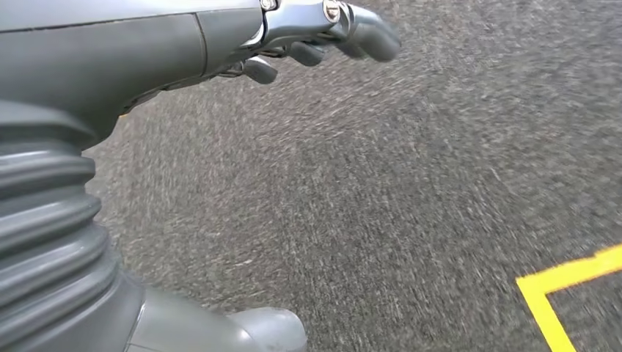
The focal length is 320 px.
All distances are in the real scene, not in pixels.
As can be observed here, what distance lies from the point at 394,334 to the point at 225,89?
77.5cm

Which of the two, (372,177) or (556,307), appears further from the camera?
(372,177)

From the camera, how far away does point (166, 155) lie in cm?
91.0

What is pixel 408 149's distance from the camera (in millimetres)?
628

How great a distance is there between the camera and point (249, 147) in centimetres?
79.6

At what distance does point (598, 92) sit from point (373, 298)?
523mm

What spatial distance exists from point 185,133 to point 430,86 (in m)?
0.674

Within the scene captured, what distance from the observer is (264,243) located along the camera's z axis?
26.20 inches

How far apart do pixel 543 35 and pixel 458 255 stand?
1.564 feet

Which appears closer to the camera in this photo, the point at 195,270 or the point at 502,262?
the point at 502,262

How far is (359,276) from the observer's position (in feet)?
1.844

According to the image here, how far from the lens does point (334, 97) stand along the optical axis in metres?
0.756

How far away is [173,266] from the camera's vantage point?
733 mm

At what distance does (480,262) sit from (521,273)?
0.185 ft

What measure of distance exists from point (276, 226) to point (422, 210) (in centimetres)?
29.4

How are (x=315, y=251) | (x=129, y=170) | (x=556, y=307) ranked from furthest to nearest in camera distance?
(x=129, y=170)
(x=315, y=251)
(x=556, y=307)

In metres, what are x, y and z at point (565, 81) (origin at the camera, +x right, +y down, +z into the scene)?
(0.457, -0.177, 0.567)

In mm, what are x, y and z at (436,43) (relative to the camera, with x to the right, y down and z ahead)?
(278, -306, 711)

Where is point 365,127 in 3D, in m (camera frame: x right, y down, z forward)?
(0.114, -0.110, 0.688)

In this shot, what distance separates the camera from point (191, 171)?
0.843 meters

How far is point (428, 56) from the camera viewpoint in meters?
0.704

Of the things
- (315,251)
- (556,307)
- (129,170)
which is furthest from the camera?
(129,170)

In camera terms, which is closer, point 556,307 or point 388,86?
point 556,307
